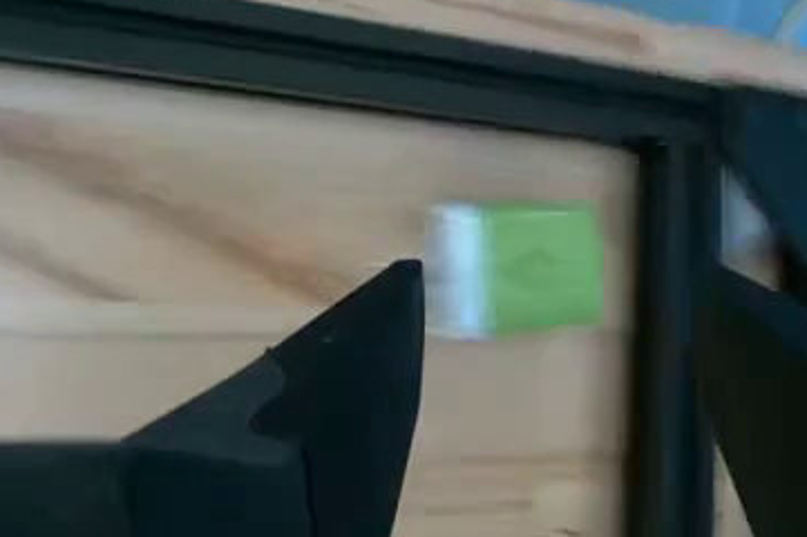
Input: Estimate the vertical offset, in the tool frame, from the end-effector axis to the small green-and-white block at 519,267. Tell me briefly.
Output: Move the gripper 1.7 in down.
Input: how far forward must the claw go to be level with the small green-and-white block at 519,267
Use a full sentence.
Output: Moving straight along its axis, the tool tip reaches the level of the small green-and-white block at 519,267 after 3.4 in.
